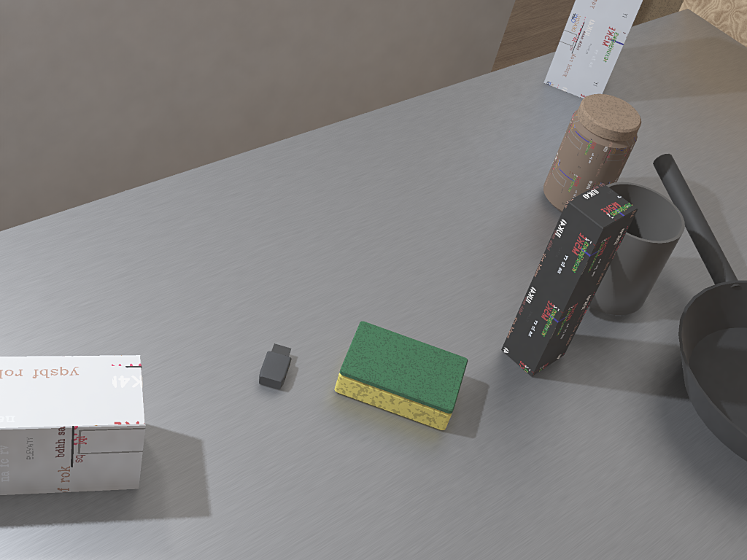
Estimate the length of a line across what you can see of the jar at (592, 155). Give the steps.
Physical size ≈ 6.9 cm
Edges: (561, 142), (622, 168)
Apparent size = √((622 - 561)² + (168 - 142)²) = 66 px
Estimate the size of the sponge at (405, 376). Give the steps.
Physical size ≈ 9.9 cm
Edges: (346, 355), (457, 395)
Apparent size = √((457 - 346)² + (395 - 355)²) = 118 px
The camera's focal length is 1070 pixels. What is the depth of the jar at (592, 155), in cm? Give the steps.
Depth = focal length × physical size / apparent size = 1070 × 6.9 / 66 = 111.9 cm
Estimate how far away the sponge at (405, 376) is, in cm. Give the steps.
Depth = focal length × physical size / apparent size = 1070 × 9.9 / 118 = 89.8 cm
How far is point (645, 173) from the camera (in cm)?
125.0
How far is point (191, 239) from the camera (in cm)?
100.5
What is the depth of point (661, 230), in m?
1.06
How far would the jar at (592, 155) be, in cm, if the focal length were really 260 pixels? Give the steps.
Depth = focal length × physical size / apparent size = 260 × 6.9 / 66 = 27.2 cm
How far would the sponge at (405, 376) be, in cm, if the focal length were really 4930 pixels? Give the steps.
Depth = focal length × physical size / apparent size = 4930 × 9.9 / 118 = 413.6 cm
